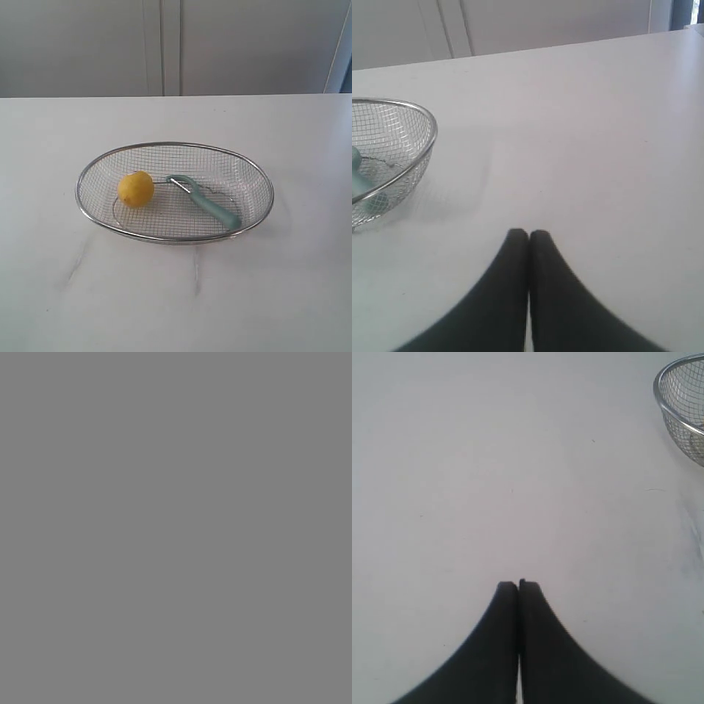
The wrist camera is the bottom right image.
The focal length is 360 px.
[request] whether point (535, 452) is farther from the viewer than point (698, 505)
1: Yes
2: No
[reply] 1: Yes
[request] Which object lies further away from the lens, point (401, 579) or point (401, 392)?
1: point (401, 392)
2: point (401, 579)
[reply] 1: point (401, 392)
[request] Who is nearer to the camera, point (429, 523) or point (616, 636)?
1: point (616, 636)
2: point (429, 523)
[reply] 1: point (616, 636)
[request] What distance separates the basket near (682, 418) from the camera?
1: 16.9 centimetres
2: 32.2 centimetres
[reply] 2: 32.2 centimetres
